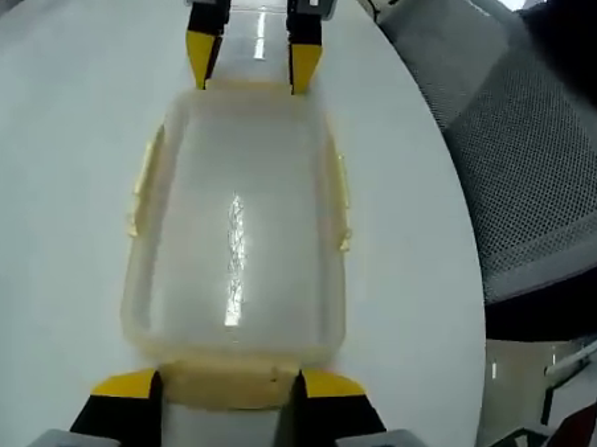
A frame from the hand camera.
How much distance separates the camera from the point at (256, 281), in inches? 5.7 in
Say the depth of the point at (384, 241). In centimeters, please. 17.2 cm
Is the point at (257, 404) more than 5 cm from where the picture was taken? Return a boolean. true
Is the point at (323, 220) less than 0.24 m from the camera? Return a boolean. true
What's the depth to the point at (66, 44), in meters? 0.228 m
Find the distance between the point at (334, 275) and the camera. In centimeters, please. 15.5 cm
